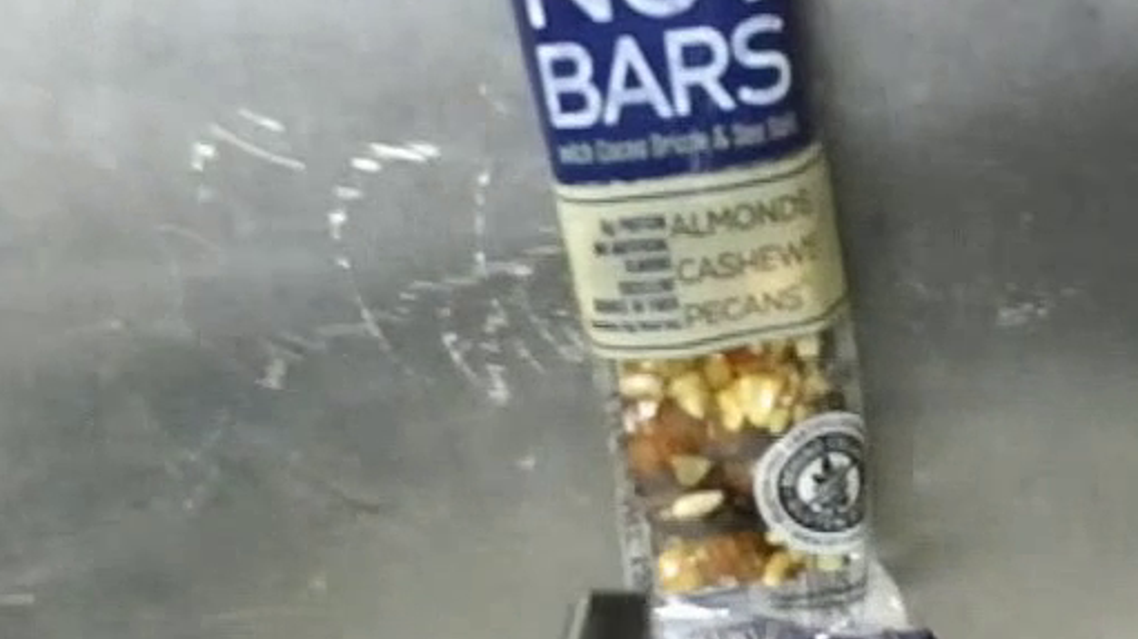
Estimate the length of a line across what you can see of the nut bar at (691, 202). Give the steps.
Actual span ≈ 3.6 cm
Endpoints: (561, 233), (830, 170)
Apparent span = √((830 - 561)² + (233 - 170)²) = 276 px
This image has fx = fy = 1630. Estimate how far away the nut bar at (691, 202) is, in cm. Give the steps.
Distance = focal length × actual span / apparent span = 1630 × 3.6 / 276 = 21.3 cm
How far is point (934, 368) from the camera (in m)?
0.234
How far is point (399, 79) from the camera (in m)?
0.222
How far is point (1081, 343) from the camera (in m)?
0.230
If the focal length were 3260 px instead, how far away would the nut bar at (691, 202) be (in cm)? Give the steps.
Distance = focal length × actual span / apparent span = 3260 × 3.6 / 276 = 42.5 cm
